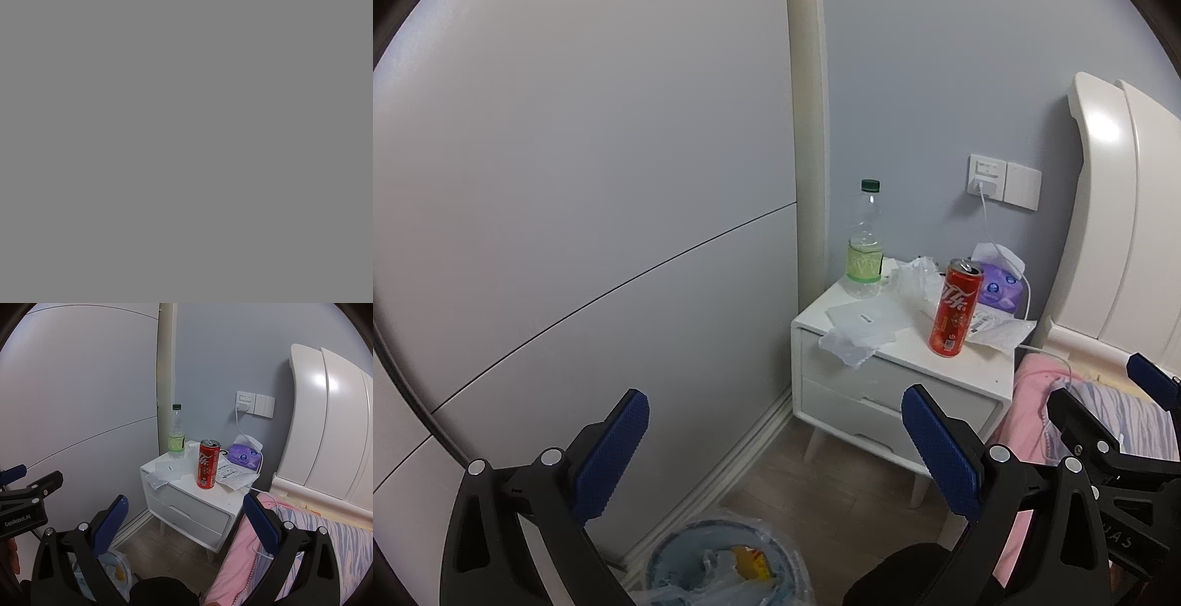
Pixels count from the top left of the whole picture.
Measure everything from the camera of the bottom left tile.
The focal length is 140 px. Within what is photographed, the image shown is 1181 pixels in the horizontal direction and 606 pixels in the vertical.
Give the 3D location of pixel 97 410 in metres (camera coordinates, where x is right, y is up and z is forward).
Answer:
(-0.315, 0.169, 0.433)

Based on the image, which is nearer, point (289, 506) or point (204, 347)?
point (289, 506)

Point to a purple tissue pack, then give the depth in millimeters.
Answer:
[245,457], 510 millimeters

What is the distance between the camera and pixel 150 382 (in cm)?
59.8

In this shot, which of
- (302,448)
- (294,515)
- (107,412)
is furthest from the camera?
(107,412)

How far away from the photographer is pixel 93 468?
1.584 ft

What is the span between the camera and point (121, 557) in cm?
38.5

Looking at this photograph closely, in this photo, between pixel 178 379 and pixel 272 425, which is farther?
pixel 178 379

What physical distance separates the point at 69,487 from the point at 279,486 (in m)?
0.753

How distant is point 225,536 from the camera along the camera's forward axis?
39.6 centimetres

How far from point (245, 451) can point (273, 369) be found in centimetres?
35.9

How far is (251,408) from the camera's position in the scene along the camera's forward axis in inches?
20.43

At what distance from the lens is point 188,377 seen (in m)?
0.619

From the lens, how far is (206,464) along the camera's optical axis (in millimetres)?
379

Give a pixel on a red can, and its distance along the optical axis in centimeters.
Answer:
(208,464), 37.6 centimeters

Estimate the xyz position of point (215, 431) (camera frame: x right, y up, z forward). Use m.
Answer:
(0.146, 0.124, 0.663)

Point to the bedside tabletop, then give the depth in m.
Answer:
(223,496), 0.391 m

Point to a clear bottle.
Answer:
(176,432)

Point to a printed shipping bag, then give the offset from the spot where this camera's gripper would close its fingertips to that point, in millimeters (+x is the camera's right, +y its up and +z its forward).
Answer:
[235,476], offset (158, -23, 296)

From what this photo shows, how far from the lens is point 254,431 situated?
55.9cm

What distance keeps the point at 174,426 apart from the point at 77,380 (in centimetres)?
39.3

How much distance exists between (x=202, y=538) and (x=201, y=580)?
1.098 feet
